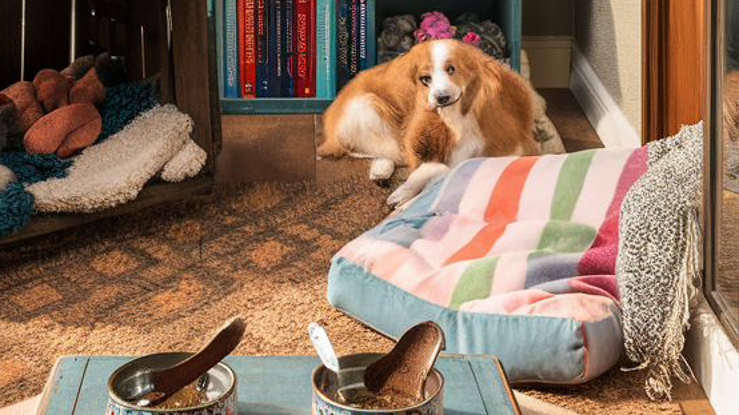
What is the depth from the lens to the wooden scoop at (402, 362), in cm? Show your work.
Edge pixels: (369, 392), (440, 327)
Physical span across the view ≈ 11.9 cm
Span in pixels = √((440 - 369)² + (392 - 327)²) = 96 px
Focal length ≈ 1330 px
Depth = focal length × physical span / span in pixels = 1330 × 11.9 / 96 = 164.9 cm
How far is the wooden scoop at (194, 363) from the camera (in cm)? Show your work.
Edge pixels: (143, 400), (244, 331)
Physical span across the view ≈ 14.8 cm
Span in pixels = √((244 - 143)² + (400 - 331)²) = 122 px
Depth = focal length × physical span / span in pixels = 1330 × 14.8 / 122 = 161.3 cm
